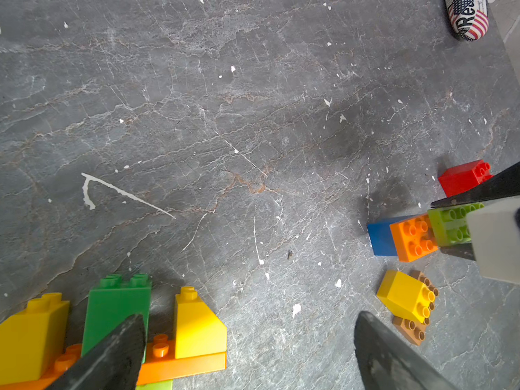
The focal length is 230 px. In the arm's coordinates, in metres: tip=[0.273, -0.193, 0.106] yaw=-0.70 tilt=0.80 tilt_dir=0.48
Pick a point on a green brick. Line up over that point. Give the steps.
Green brick: at (447, 219)
Going straight down, the gripper lands at: (205, 298)
Offset right in the picture ≈ 0.183 m
Offset up in the picture ≈ 0.056 m
Picture right, in the arm's axes = (cos(yaw), sin(yaw)) = (cos(-0.70), sin(-0.70)) = (0.765, -0.644)
Picture up, in the arm's axes = (-sin(yaw), cos(yaw)) = (0.644, 0.765)
Move = offset right × picture right + offset up × picture up = 0.183 × (0.765, -0.644) + 0.056 × (0.644, 0.765) = (0.176, -0.075) m
New position = tip + move = (0.273, -0.193) + (0.176, -0.075) = (0.449, -0.268) m
Distance to move = √(0.176² + (-0.075)²) = 0.191 m
Lined up before moving (within 0.02 m)? 0.191 ≥ 0.02, so no
